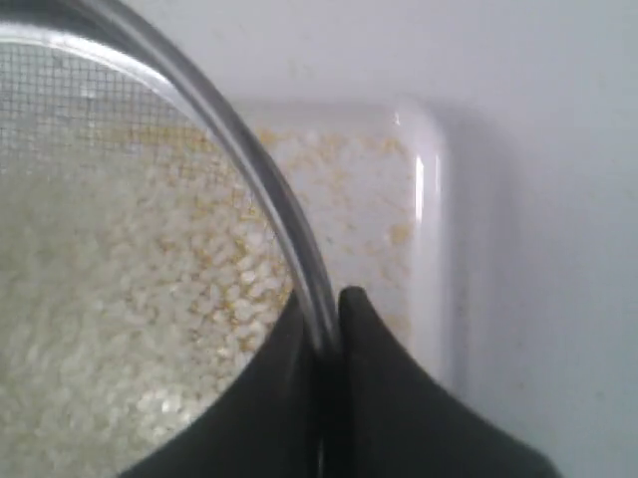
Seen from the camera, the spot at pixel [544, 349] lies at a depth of 21.2 cm.
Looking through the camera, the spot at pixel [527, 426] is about 21.2 cm away.
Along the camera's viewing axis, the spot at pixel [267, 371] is 8.7 cm out.
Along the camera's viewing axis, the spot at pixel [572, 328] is 21.1 cm out.
